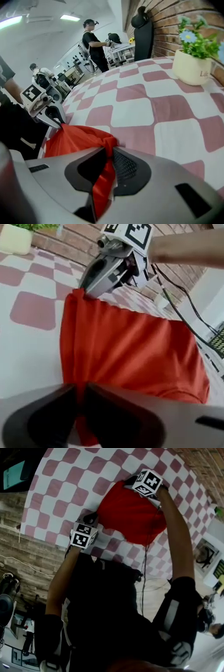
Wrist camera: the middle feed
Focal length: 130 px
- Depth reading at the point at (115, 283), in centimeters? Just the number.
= 22.9
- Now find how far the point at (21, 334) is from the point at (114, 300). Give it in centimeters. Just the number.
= 31.7
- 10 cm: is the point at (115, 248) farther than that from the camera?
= yes
